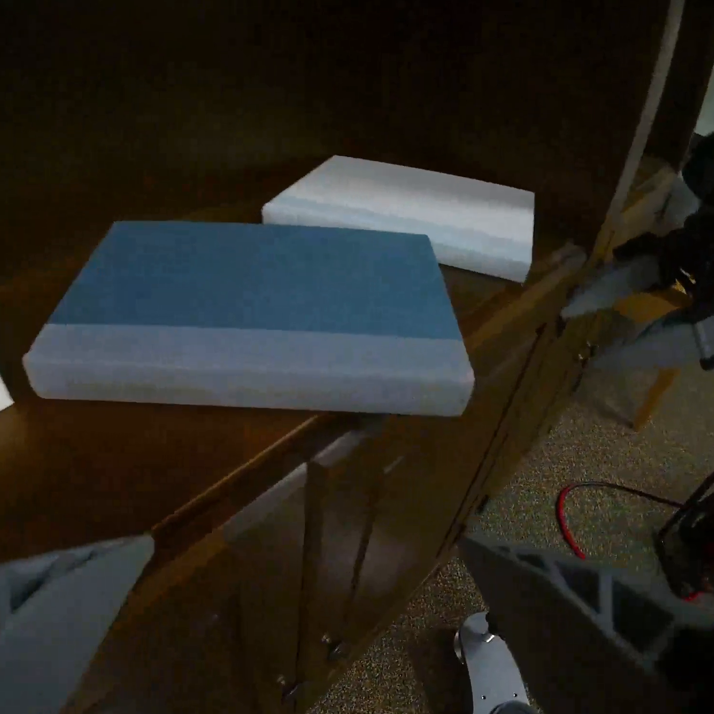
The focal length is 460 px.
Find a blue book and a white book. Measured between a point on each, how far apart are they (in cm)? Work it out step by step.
Blue book: at (178, 313), depth ~ 27.1 cm
White book: at (478, 223), depth ~ 40.7 cm
Difference in the image plane ~ 25.8 cm
Depth difference = 40.7 - 27.1 = 13.6 cm
Distance = sqrt(difference in the image plane**2 + depth difference**2) = sqrt(25.8**2 + 13.6**2) = 29.2 cm
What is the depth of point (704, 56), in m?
0.60
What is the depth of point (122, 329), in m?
0.26
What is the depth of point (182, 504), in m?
0.22
